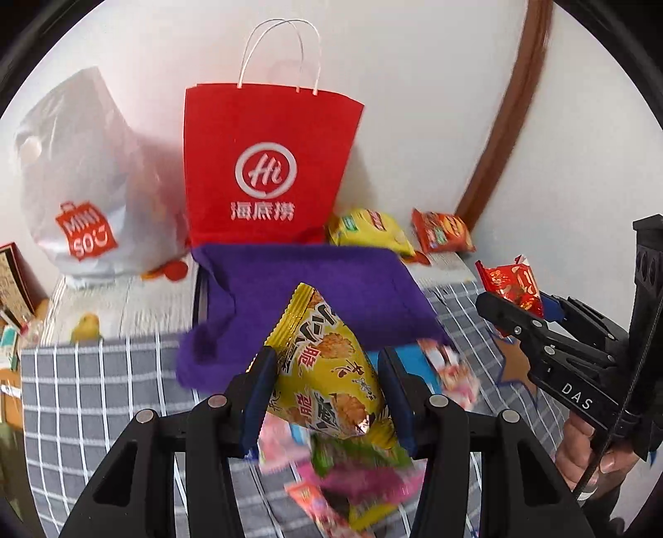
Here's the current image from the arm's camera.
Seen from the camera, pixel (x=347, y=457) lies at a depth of 162 mm.
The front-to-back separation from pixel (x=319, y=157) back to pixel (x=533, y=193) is 136 mm.
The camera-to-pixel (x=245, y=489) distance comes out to 183 mm.
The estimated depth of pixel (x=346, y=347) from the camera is 107 mm.
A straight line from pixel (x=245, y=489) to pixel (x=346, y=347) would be 210 mm long.
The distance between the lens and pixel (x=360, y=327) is 357 mm.
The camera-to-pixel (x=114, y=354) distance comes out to 224 mm.
